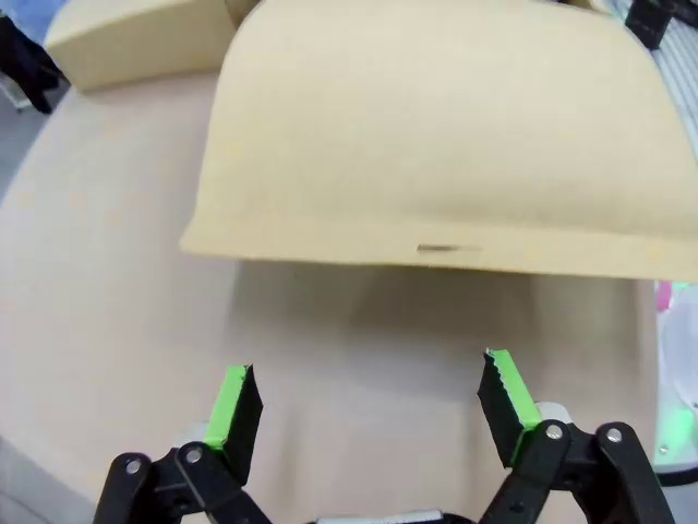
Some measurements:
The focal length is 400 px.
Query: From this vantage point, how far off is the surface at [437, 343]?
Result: 211 mm.
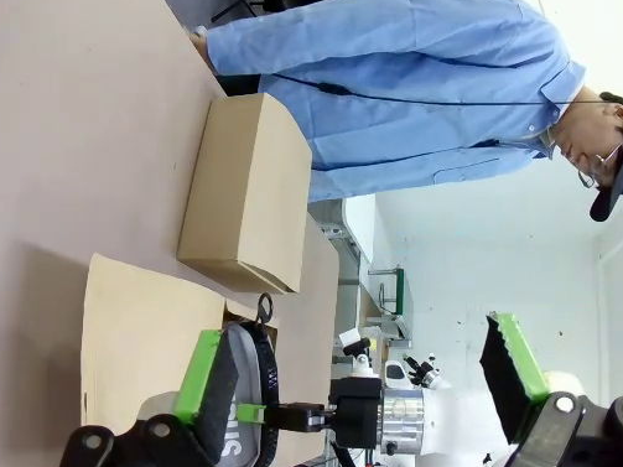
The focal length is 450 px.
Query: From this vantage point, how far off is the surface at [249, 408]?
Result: 553 mm.
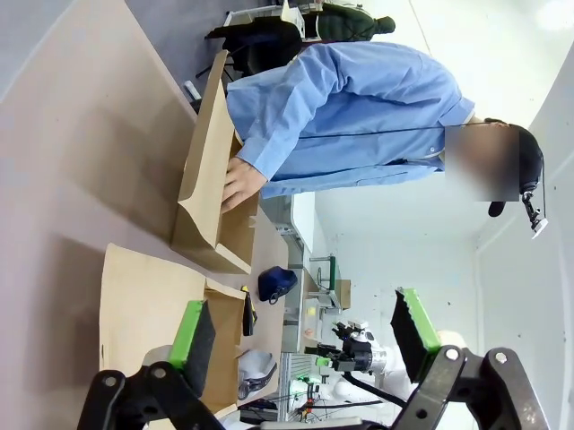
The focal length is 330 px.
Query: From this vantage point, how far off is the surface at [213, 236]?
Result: 513 mm.
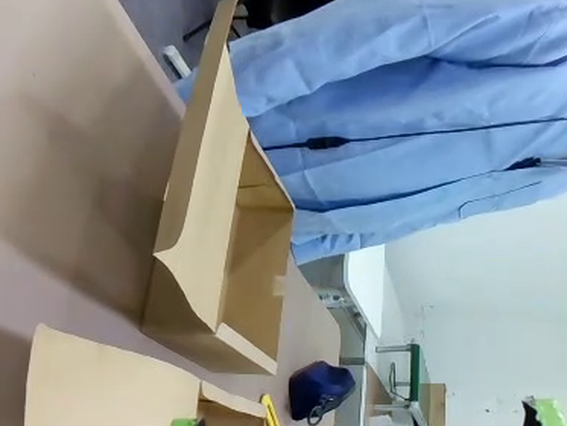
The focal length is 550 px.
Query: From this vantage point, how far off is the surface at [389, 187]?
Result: 870 mm.
